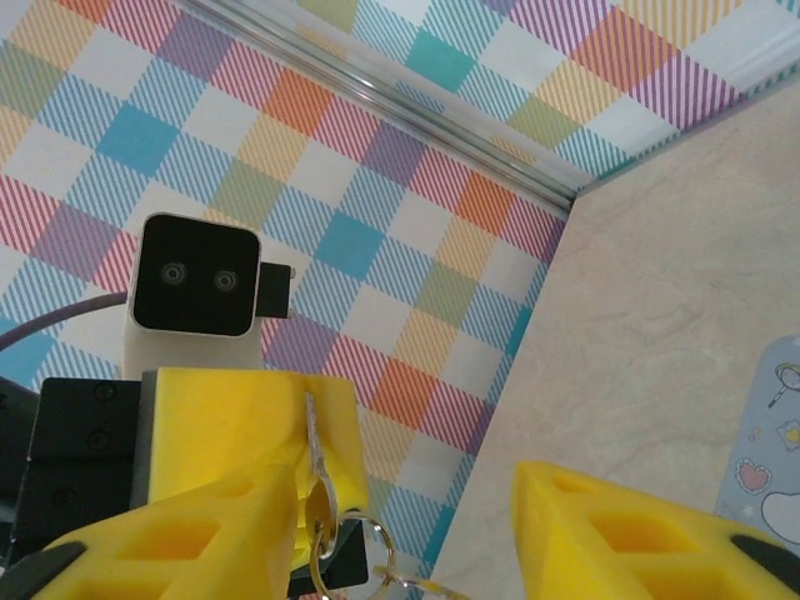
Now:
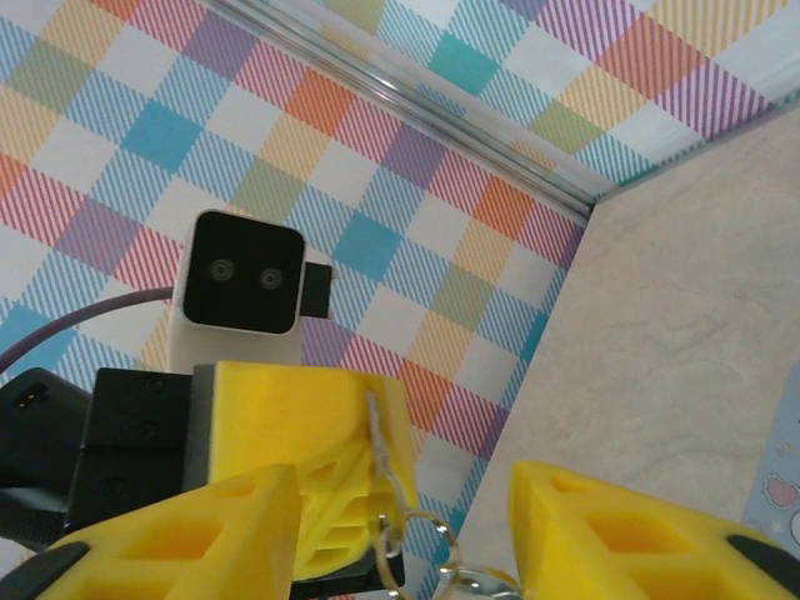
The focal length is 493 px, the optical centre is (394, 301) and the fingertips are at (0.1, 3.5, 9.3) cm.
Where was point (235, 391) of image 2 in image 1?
[175, 398]
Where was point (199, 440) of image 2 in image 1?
[144, 448]
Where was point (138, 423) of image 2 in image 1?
[88, 432]
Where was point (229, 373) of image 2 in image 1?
[169, 379]
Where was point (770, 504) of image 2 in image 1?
[742, 488]
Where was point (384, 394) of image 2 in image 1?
[323, 395]
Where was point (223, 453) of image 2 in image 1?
[163, 461]
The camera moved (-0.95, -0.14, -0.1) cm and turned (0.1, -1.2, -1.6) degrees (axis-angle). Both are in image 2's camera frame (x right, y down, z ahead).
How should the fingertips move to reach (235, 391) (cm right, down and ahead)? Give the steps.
In image 1: (175, 398)
Lens distortion: small
With the camera's turn undone = (175, 398) rotated by (-0.1, 1.2, 1.6) degrees = (185, 392)
Parallax in x = 185 - 235 = -50 px
Pixels from centre = 185 - 394 = -209 px
Depth = (focal length · move right - pixels from centre · move ahead) / parallax = (493 · (-0.95) - (-209) · (-0.1)) / (-50) = (-468.35 - 20.9) / (-50) = -489.25 / (-50) = 9.8 cm
Right of the camera = (x - centre x) · depth / focal length = (235 - 394) · 9.8 / 493 = -3.2 cm
Down from the camera = (y - centre y) · depth / focal length = (391 - 301) · 9.8 / 493 = 1.8 cm
Offset = (right, down, depth) - fingertips = (-3.2, 1.8, 9.8) - (0.1, 3.5, 9.3) = (-3.3, -1.7, 0.5) cm
Is that point where the fingertips would close? maybe
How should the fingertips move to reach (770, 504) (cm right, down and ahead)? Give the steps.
In image 1: (742, 488)
Lens distortion: small
With the camera's turn undone = (742, 488) rotated by (-0.1, 1.2, 1.6) degrees = (752, 502)
Parallax in x = 752 - 770 = -18 px
Pixels from centre = 752 - 394 = 358 px
Depth = (focal length · move right - pixels from centre · move ahead) / parallax = (493 · (-0.95) - 358 · (-0.1)) / (-18) = (-468.35 - (-35.8)) / (-18) = -432.55 / (-18) = 24.0 cm
Right of the camera ≈ 18.6 cm
Down from the camera ≈ 10.0 cm
Offset = (right, down, depth) - fingertips = (18.6, 10.0, 24.0) - (0.1, 3.5, 9.3) = (18.5, 6.5, 14.7) cm
Is that point where the fingertips would close? no
